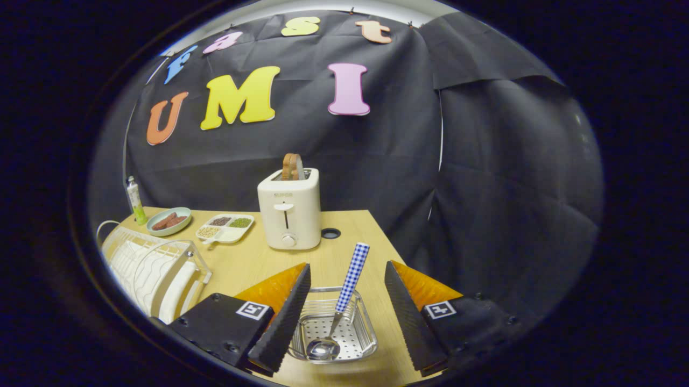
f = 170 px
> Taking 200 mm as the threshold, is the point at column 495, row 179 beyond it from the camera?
yep
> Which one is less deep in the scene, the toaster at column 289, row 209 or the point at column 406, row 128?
the toaster at column 289, row 209
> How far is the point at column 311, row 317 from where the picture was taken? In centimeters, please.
~18.3 cm
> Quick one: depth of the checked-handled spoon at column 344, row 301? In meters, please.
~0.118 m
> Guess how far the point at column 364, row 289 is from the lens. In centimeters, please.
~25.0 cm
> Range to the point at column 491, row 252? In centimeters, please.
~41.2 cm
